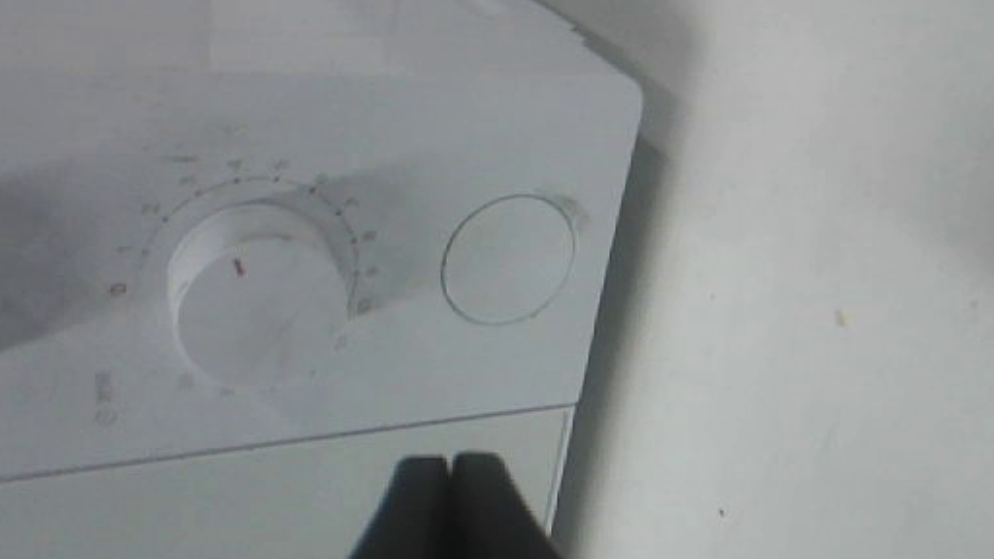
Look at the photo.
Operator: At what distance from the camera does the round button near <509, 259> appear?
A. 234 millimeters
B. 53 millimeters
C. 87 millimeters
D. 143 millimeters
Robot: A. 234 millimeters
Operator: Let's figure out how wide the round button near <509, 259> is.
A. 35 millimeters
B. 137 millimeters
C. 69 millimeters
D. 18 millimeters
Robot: A. 35 millimeters
